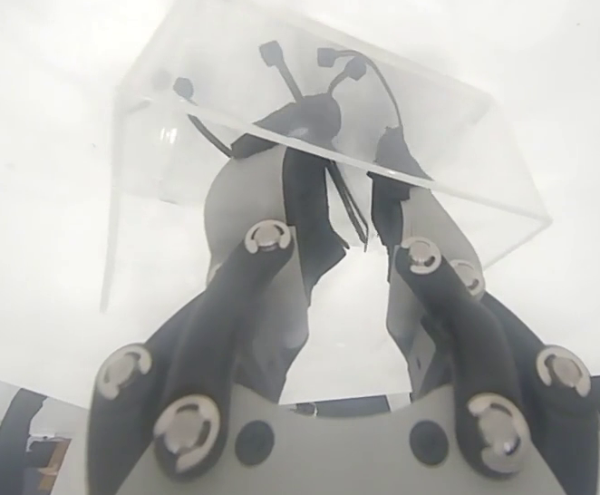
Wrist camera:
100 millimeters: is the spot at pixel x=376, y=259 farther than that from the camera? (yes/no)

Yes.

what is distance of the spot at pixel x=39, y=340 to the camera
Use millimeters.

296 millimeters.

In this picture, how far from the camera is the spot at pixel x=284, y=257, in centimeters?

8.8 centimeters.

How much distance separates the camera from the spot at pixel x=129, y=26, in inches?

4.0 inches.

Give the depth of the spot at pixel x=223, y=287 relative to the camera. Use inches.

3.3 inches.

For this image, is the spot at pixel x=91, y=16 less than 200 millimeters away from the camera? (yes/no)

Yes.

